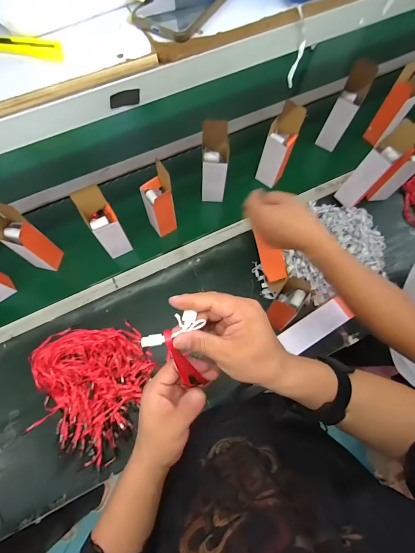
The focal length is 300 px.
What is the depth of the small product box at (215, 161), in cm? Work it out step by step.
Edge pixels: (216, 120), (215, 202)
Physical size ≈ 22.3 cm
Size in the image = √((216 - 215)² + (202 - 120)²) = 82 px
Depth = focal length × physical size / size in the image = 300 × 22.3 / 82 = 81.6 cm
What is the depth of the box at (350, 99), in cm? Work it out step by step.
Edge pixels: (369, 60), (324, 150)
Physical size ≈ 30.1 cm
Size in the image = √((369 - 324)² + (150 - 60)²) = 101 px
Depth = focal length × physical size / size in the image = 300 × 30.1 / 101 = 89.4 cm
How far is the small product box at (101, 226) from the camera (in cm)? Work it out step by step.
Edge pixels: (82, 189), (122, 255)
Physical size ≈ 19.7 cm
Size in the image = √((122 - 82)² + (255 - 189)²) = 77 px
Depth = focal length × physical size / size in the image = 300 × 19.7 / 77 = 76.8 cm
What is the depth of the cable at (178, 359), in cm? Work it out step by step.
Edge pixels: (188, 310), (188, 387)
Physical size ≈ 8.7 cm
Size in the image = 387 - 310 = 77 px
Depth = focal length × physical size / size in the image = 300 × 8.7 / 77 = 33.9 cm
